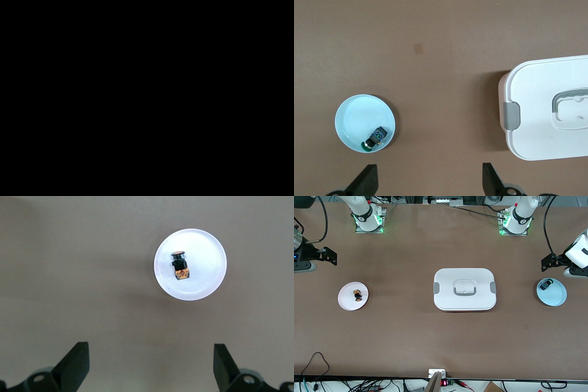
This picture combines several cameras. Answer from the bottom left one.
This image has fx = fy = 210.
Is the orange switch near (180, 263) higher or lower than the gripper's aim point in the wrist camera, and by what distance (centimetres)? Number only. Positive means down. Answer: -3.6
How far past the fingertips, in the pointing direction, is the small white plate near (207, 267) (centimetres)? Number only. Answer: 39.8
What horizontal-and-vertical displacement aligns the gripper with the small white plate near (207, 267) (centimetres)? Number only. Count left and down as positive. Answer: [-11.8, -2.3]
Report the depth value at the orange switch near (180, 263). Report lengths in centimetres. Number only. Answer: 52.8
